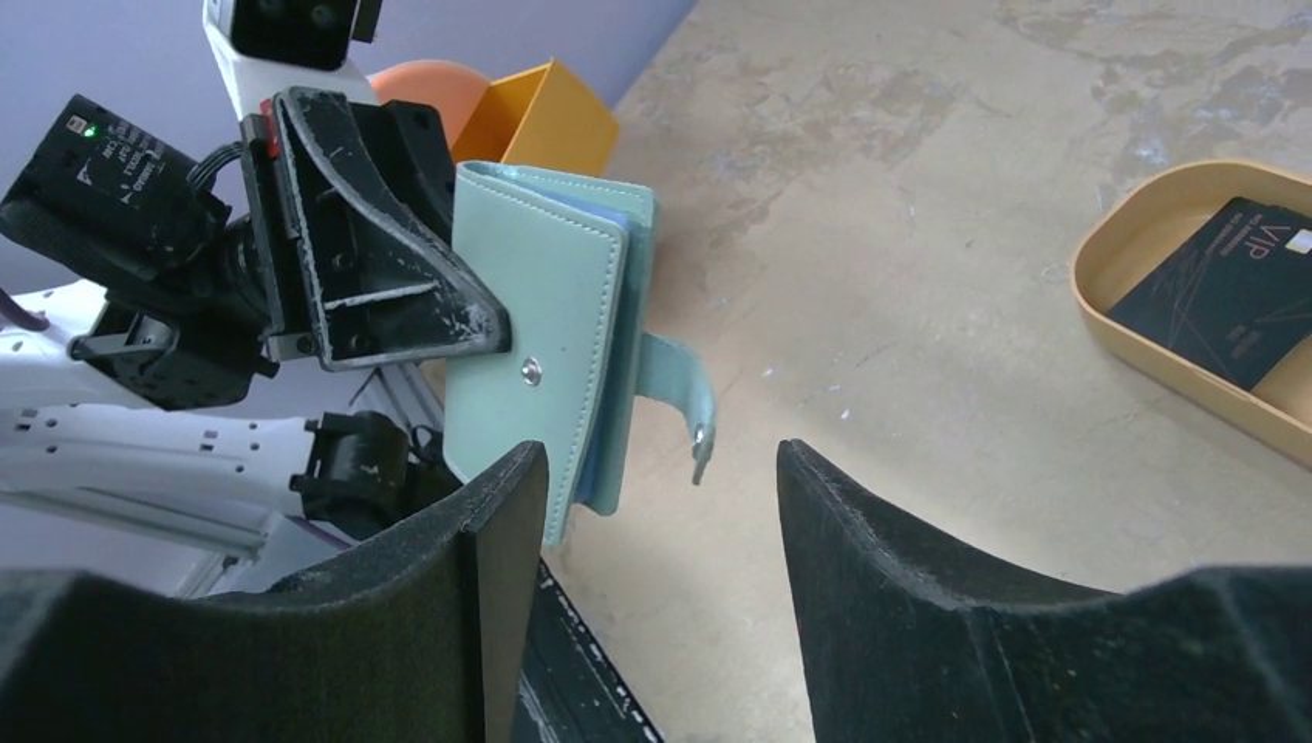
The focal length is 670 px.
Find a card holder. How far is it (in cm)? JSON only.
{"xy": [553, 240], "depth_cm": 18.9}
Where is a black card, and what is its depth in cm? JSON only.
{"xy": [1218, 305], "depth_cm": 31.3}
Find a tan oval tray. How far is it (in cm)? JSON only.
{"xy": [1168, 208], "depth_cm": 34.8}
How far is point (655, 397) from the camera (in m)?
0.20
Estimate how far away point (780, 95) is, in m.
0.61
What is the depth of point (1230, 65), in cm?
38.5
